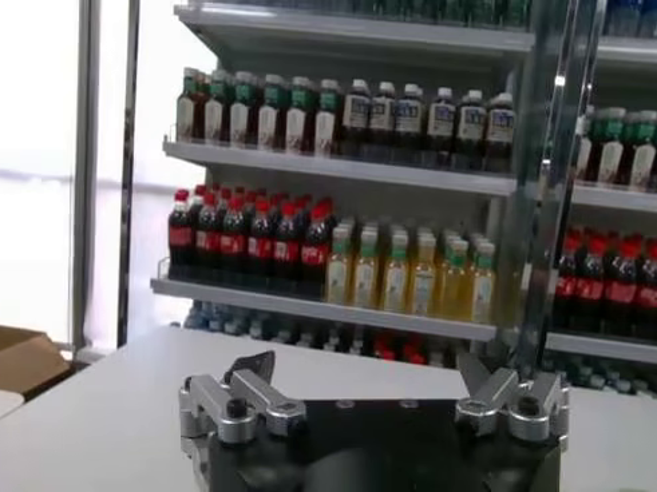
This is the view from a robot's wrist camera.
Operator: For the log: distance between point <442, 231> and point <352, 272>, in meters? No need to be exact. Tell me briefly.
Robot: 0.29 m
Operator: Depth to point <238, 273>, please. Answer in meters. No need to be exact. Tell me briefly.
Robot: 1.16 m from the camera.
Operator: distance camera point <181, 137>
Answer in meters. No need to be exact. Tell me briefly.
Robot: About 1.16 m from the camera.
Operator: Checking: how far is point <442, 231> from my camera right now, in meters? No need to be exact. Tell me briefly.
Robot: About 1.21 m.
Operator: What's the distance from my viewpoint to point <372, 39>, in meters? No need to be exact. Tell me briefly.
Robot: About 1.10 m.
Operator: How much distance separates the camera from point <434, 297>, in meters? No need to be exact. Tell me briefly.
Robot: 1.10 m.
